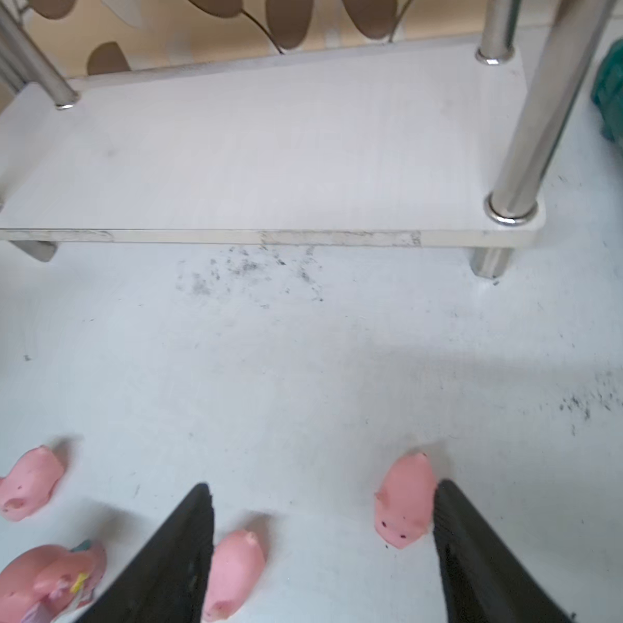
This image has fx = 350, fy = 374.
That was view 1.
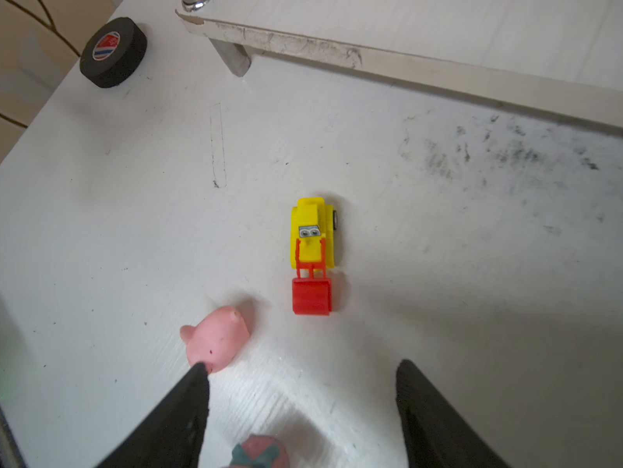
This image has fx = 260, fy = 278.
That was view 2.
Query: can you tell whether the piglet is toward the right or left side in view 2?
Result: left
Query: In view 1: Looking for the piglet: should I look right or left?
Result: left
